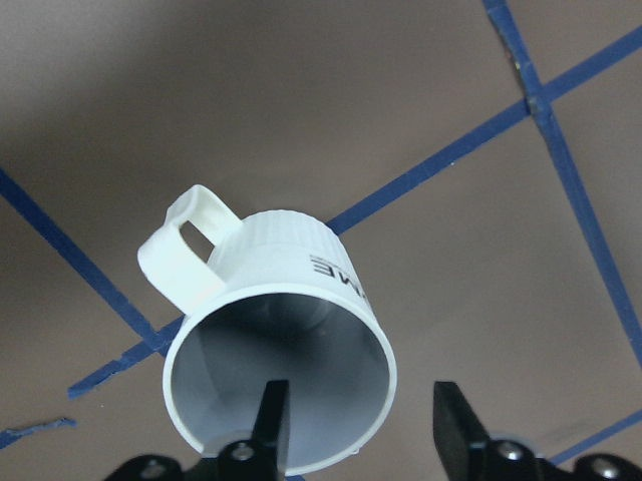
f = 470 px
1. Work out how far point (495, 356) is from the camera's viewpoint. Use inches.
12.5in
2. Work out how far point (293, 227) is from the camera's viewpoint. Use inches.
8.7in
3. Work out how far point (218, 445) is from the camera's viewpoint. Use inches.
4.6in
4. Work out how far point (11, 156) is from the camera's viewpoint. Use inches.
8.9in
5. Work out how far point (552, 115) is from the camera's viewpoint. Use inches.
10.0in
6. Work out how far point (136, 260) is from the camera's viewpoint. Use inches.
10.0in
